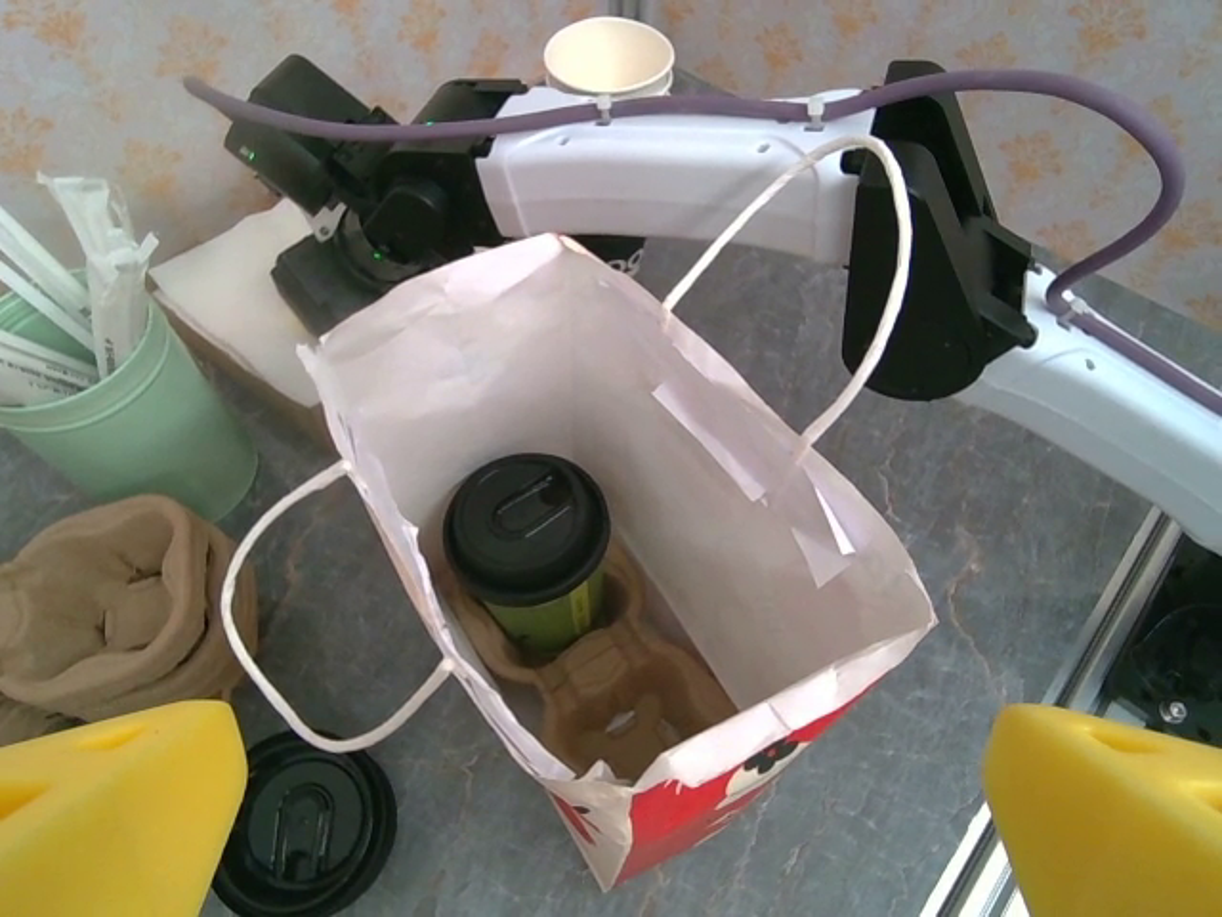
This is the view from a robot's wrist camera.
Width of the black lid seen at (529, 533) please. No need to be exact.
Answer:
0.09 m
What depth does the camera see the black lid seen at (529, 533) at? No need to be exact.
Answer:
0.38 m
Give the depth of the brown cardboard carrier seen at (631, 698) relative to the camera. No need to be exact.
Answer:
0.45 m
